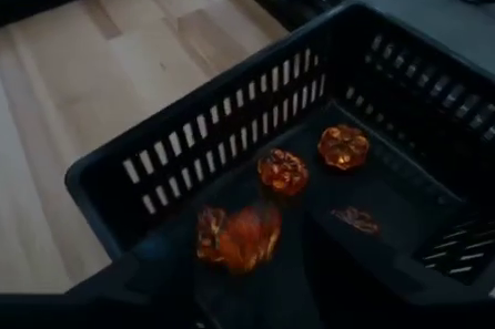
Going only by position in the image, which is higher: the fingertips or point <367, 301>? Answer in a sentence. In the image, the fingertips appear higher than point <367, 301>.
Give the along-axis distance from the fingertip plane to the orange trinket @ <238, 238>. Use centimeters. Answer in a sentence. Projected onto the approach axis, the distance from the fingertips to the orange trinket @ <238, 238> comes to 2.6 centimeters.
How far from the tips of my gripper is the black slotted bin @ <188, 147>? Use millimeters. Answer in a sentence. The gap from the gripper tips to the black slotted bin @ <188, 147> is around 51 millimeters.
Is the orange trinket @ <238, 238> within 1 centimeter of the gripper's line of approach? no
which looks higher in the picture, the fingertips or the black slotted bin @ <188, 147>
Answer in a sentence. In the picture, the black slotted bin @ <188, 147> appears higher than the fingertips.
